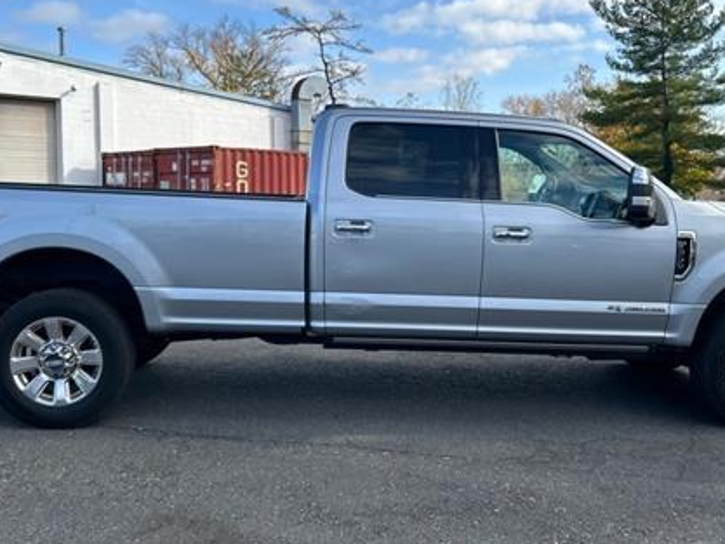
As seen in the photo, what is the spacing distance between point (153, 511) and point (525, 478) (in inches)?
76.9

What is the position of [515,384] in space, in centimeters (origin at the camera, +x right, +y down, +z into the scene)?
(123, 91, 593)

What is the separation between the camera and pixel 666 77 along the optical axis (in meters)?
33.6

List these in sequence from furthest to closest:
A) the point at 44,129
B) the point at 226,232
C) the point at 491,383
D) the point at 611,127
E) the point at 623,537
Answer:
the point at 611,127
the point at 44,129
the point at 491,383
the point at 226,232
the point at 623,537

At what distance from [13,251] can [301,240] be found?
1794 mm

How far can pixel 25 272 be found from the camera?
16.0 ft

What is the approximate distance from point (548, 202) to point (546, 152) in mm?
355

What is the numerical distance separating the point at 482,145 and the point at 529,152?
1.04 ft

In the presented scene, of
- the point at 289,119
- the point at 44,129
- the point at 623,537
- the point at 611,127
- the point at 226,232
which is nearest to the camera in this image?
the point at 623,537

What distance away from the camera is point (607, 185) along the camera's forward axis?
476 cm

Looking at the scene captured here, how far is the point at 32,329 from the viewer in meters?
4.74

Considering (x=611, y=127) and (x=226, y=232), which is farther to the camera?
(x=611, y=127)

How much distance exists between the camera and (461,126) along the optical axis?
4877 mm

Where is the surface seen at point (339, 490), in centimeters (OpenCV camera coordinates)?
(-12, 114, 391)

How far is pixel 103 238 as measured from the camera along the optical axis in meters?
4.64

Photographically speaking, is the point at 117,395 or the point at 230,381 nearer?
the point at 117,395

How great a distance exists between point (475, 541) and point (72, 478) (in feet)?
7.20

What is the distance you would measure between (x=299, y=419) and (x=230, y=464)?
2.83ft

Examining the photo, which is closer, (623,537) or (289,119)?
(623,537)

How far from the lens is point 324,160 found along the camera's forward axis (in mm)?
4823

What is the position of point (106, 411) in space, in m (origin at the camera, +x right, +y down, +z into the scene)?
(-1.68, 0.91, 4.92)

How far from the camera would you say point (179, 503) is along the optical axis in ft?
12.4

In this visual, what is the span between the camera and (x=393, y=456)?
4389 millimetres
